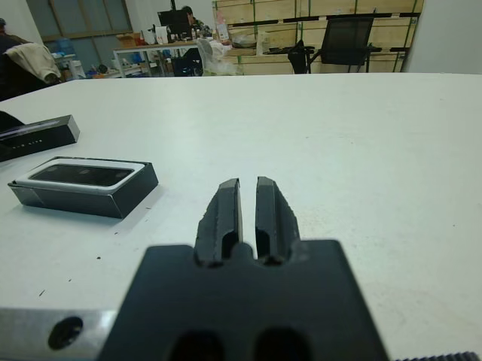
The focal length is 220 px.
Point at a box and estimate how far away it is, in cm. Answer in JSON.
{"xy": [83, 187], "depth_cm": 15.9}
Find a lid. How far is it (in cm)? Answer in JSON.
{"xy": [38, 134], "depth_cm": 26.9}
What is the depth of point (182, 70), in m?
3.44
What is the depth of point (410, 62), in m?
2.04
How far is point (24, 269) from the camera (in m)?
0.13
